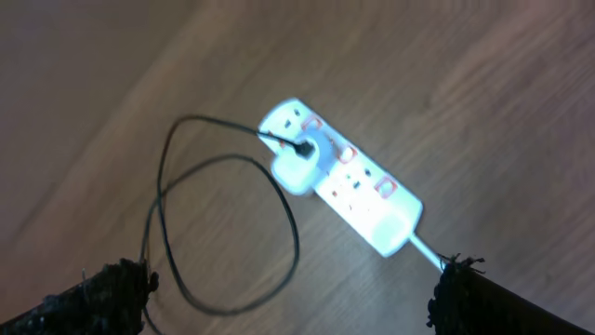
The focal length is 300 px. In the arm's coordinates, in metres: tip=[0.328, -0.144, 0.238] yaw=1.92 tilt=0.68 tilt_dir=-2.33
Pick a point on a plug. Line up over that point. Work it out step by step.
Plug: at (302, 163)
Going straight down, the gripper lands at: (370, 236)
Gap right in the image: about -0.062 m
Gap up in the image: about 0.073 m
Image right, in the arm's axes = (cos(yaw), sin(yaw)) = (cos(1.92), sin(1.92)) = (-0.342, 0.940)
Image up, in the arm's axes = (-sin(yaw), cos(yaw)) = (-0.940, -0.342)
Move = gap right * image right + gap up * image up = -0.062 * (-0.342, 0.940) + 0.073 * (-0.940, -0.342) = (-0.047, -0.083) m
New position = tip + move = (0.328, -0.144) + (-0.047, -0.083) = (0.281, -0.227) m
Distance to move = sqrt((-0.047)^2 + (-0.083)^2) = 0.095 m
Lined up to begin with (within 0.02 m)? 0.095 >= 0.02, so no
